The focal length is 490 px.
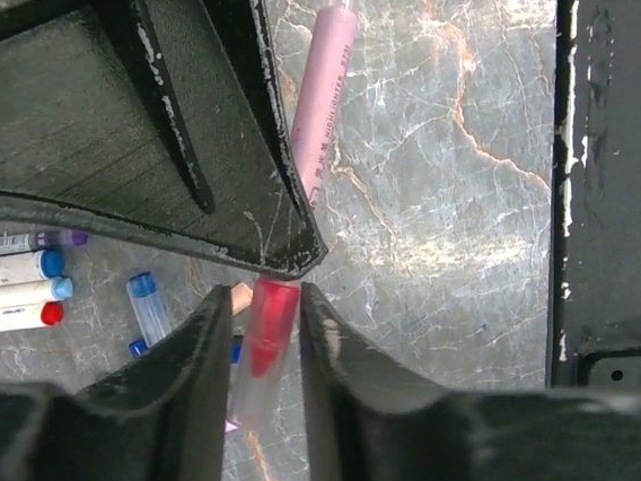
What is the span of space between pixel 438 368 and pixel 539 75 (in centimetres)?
16.1

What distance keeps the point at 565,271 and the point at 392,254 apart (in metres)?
0.092

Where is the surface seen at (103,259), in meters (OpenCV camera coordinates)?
(-0.117, 0.010, 0.252)

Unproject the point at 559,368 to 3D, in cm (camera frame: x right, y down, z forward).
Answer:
(13.0, 7.0, 28.1)

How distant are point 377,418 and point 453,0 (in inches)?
9.76

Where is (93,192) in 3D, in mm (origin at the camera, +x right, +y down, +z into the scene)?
(-41, -9, 84)

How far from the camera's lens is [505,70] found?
0.251m

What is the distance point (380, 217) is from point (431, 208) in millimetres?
27

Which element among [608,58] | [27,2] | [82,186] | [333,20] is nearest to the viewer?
[27,2]

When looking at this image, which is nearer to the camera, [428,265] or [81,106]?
[81,106]

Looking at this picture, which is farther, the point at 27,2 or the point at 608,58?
the point at 608,58

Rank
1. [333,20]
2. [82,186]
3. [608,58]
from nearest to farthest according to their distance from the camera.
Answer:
[82,186]
[333,20]
[608,58]

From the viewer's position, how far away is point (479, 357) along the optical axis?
10.90 inches

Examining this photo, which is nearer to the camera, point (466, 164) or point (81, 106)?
point (81, 106)

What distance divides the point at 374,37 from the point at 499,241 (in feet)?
0.404

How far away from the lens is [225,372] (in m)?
0.118

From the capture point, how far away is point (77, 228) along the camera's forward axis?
0.261 ft

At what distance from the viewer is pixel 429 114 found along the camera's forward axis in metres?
0.252

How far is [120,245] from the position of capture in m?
0.251

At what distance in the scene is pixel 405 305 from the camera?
0.882 feet

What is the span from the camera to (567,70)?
254mm

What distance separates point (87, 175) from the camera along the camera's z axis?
8.3 centimetres

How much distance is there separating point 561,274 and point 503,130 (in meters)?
0.083
